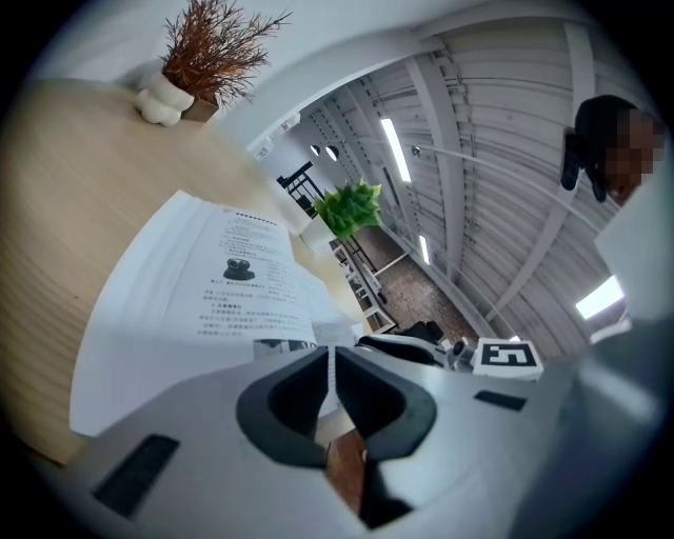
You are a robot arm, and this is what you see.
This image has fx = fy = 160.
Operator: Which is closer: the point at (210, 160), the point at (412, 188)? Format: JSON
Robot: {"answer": "point at (210, 160)"}
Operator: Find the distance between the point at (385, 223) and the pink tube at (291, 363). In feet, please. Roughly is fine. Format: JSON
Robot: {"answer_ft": null}
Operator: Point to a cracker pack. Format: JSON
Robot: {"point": null}
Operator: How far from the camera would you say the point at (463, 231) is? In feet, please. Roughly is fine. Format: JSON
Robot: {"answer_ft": 9}
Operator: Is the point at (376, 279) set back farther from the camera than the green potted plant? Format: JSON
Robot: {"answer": true}
